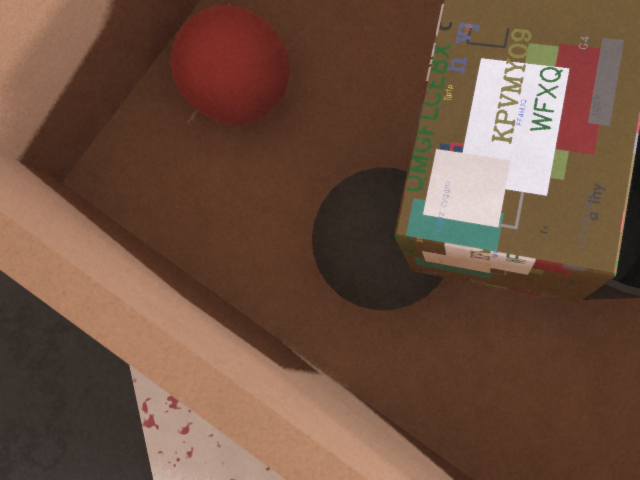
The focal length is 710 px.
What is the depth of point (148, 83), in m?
0.40
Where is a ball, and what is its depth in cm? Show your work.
Pixel: (367, 243)
Opposite edges: (347, 177), (393, 309)
Size in the image = sqrt((393 - 347)**2 + (309 - 177)**2) = 140 px
Real size ~ 6.7 cm
Distance = focal length * real size / size in the image = 710 * 6.7 / 140 = 34.0 cm
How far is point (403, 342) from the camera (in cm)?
38.5
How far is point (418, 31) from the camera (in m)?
0.40
